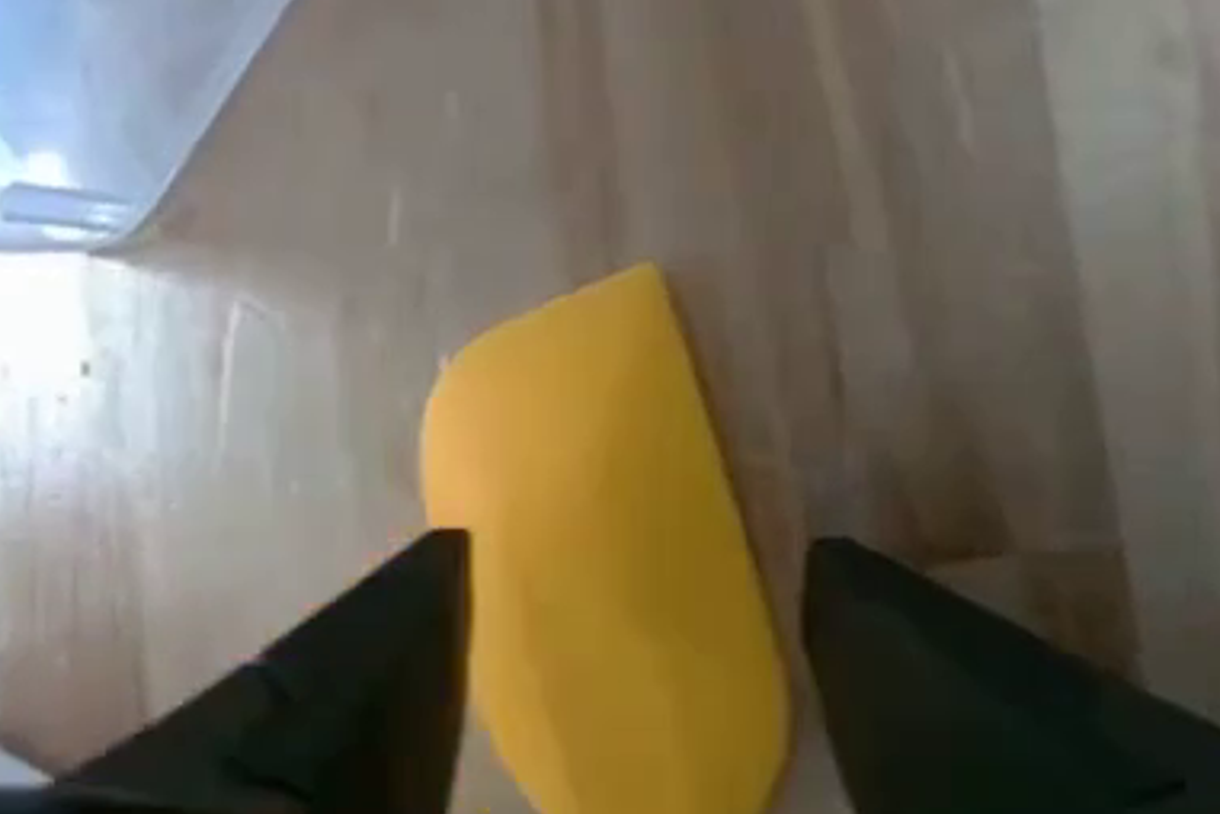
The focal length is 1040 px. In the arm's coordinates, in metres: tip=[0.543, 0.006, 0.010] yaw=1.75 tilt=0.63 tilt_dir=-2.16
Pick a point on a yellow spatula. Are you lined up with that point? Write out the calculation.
Yellow spatula: at (606, 604)
Going straight down, the gripper lands at: (644, 601)
Gap right in the image ≈ 0.001 m
Gap up in the image ≈ 0.001 m
Image right, in the arm's axes = (cos(yaw), sin(yaw)) = (cos(1.75), sin(1.75)) = (-0.178, 0.984)
Image up, in the arm's axes = (-sin(yaw), cos(yaw)) = (-0.984, -0.178)
Move = gap right × image right + gap up × image up = 0.001 × (-0.178, 0.984) + 0.001 × (-0.984, -0.178) = (-0.001, 0.001) m
Goal = tip + move = (0.543, 0.006) + (-0.001, 0.001) = (0.542, 0.007) m
Distance to move = √((-0.001)² + 0.001²) = 0.001 m
Lined up (within 0.02 m)? 0.001 < 0.02, so yes
